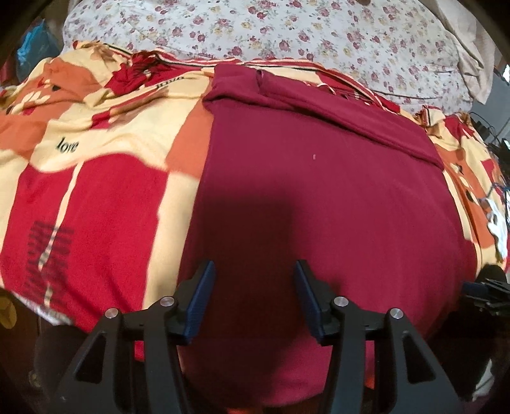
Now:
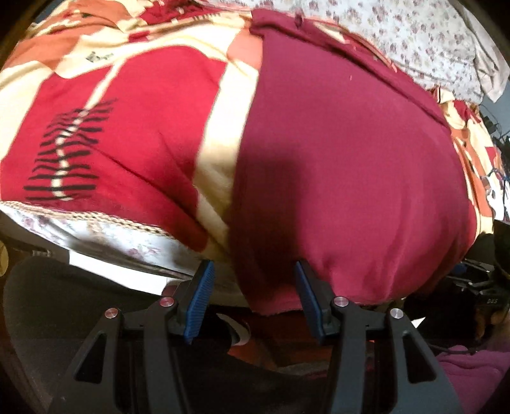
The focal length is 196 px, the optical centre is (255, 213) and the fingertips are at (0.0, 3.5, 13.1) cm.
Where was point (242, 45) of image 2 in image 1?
[188, 136]
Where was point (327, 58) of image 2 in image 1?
[290, 126]
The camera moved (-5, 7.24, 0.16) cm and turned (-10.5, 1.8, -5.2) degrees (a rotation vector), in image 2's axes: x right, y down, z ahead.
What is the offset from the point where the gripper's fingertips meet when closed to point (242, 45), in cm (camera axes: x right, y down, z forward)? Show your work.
Match in image 1: (188, 136)
Lens distortion: noticeable, but triangulation still works here
Without the rotation = (188, 136) rotated by (10.5, -1.8, 5.2) degrees = (184, 83)
Disparity in x = 184 - 242 = -58 px
Pixels from centre = 184 - 255 = -71 px
Depth = (focal length * move right - pixels from centre * move ahead) / disparity = (196 * (-5) - (-71) * 0.16) / (-58) = (-980 - (-11.36)) / (-58) = -968.64 / (-58) = 16.7 cm
Right of the camera: about -1.6 cm
Down from the camera: about -19.7 cm
From the fingertips = (right, down, depth) - fingertips = (-1.6, -19.7, 16.7) - (0.0, 3.5, 13.1) = (-1.6, -23.2, 3.6) cm
Would closing now pinch that exact spot? no
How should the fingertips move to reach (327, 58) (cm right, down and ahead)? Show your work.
Match in image 1: (290, 126)
Lens distortion: too large to triangulate
Estimated depth: about 17.9 cm
Right of the camera: about 9.2 cm
Down from the camera: about -19.9 cm
From the fingertips = (right, down, depth) - fingertips = (9.2, -19.9, 17.9) - (0.0, 3.5, 13.1) = (9.2, -23.4, 4.8) cm
Would closing now pinch that exact spot? no
